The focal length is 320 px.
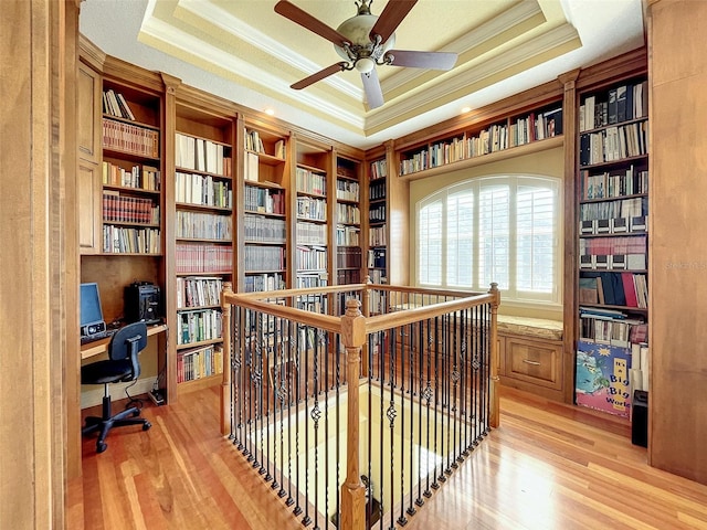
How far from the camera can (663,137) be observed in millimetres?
1961

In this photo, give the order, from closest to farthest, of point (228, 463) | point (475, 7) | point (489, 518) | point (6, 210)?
point (6, 210) → point (489, 518) → point (228, 463) → point (475, 7)

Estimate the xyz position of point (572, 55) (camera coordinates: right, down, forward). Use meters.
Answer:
(1.74, -1.66, 2.57)

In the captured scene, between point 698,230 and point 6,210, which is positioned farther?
point 698,230

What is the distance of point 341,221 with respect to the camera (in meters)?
4.54

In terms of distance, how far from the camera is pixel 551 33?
254 cm

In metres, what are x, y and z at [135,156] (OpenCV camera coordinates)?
(-1.90, -0.95, 2.82)

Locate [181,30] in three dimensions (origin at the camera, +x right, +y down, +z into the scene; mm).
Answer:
(-1326, -1812, 2504)

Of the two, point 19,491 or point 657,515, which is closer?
point 19,491

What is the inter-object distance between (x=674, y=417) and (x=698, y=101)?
1854 mm

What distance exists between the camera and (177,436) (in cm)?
236

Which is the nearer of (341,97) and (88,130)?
(88,130)

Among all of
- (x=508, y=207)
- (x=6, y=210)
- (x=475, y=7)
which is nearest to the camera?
(x=6, y=210)

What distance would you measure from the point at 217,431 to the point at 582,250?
11.0 feet

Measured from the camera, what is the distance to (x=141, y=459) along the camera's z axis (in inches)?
82.2

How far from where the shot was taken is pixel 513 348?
3.19 m

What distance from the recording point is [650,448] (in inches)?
79.4

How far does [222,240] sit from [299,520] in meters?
2.57

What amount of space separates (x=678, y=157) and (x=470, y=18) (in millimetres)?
1829

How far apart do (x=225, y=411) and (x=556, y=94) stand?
12.7 ft

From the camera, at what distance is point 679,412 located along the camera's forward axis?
193 cm

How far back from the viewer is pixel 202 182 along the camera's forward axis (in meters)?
3.21

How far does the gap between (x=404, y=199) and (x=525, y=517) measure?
12.1 ft
